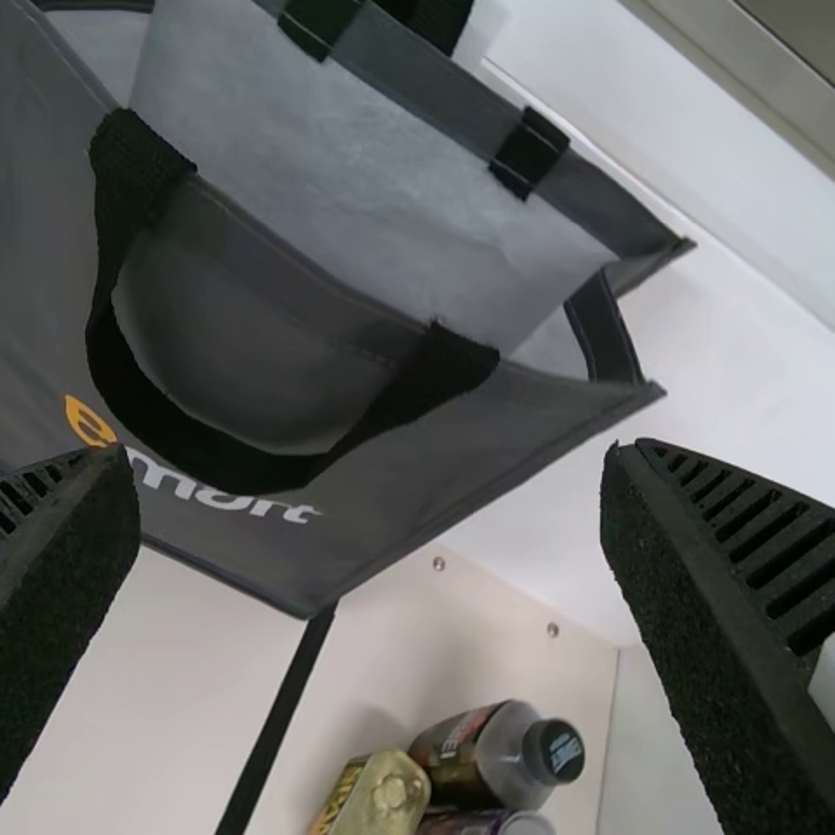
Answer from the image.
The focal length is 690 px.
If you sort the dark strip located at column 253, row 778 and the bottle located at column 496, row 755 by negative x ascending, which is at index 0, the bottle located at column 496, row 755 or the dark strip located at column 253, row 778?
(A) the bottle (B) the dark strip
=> (A) the bottle
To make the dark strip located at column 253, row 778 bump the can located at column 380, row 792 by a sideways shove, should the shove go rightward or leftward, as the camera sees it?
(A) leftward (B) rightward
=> (B) rightward
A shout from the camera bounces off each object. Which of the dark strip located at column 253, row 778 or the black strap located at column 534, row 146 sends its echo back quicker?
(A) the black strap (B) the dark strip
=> (A) the black strap
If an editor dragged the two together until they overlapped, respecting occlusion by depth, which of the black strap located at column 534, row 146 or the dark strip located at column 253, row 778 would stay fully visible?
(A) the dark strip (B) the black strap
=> (B) the black strap
